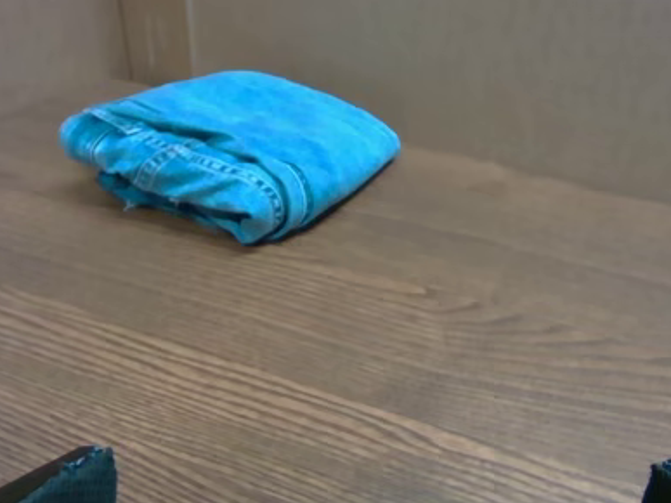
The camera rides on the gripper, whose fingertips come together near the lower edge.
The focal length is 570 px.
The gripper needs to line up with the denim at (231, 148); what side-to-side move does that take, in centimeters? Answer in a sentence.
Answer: The lateral shift required before the jaws line up with the denim at (231, 148) is 11.8 cm left.
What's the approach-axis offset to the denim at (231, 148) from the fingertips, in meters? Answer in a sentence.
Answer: Looking down the gripper's axis, the fingertips are behind the denim at (231, 148) by 0.357 m.
